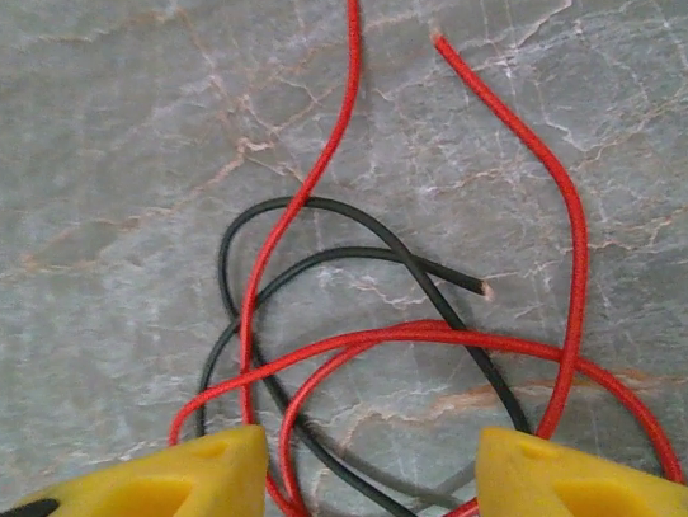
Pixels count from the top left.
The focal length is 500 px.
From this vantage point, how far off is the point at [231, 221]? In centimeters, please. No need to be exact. 17 cm
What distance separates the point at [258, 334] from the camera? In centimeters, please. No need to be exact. 16 cm
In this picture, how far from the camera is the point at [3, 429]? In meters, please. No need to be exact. 0.22 m
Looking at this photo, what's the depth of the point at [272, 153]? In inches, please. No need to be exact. 6 in
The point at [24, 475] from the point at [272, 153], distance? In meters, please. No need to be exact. 0.18 m
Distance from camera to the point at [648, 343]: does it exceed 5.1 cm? Yes
